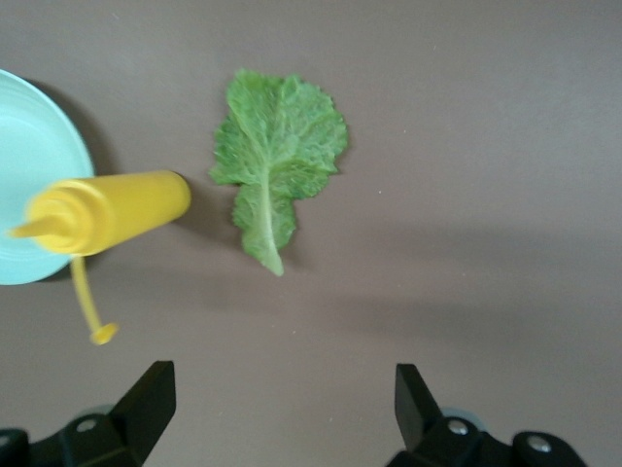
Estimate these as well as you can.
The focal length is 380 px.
Determine the left-right offset of the yellow squeeze bottle from the fingertips. Use a full sentence.
Answer: Seen from the wrist camera, the yellow squeeze bottle is offset from the fingertips by 12.0 centimetres left.
How far is the leaf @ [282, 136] from my fingertips? Use a full sentence.
Answer: The distance from the fingertips to the leaf is 21.7 centimetres.
How should I move — left/right, up/down — so the gripper aims at the mint-green plate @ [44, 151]? Use a full sentence.
Answer: The end effector points straight at the mint-green plate after shifting 23.8 centimetres left and 11.6 centimetres up.
Looking down the gripper's axis, how far ahead of the tips is the yellow squeeze bottle? Use a full sentence.
Answer: Only counting the approach direction, the yellow squeeze bottle is forward of the fingertip plane by 5.8 centimetres.
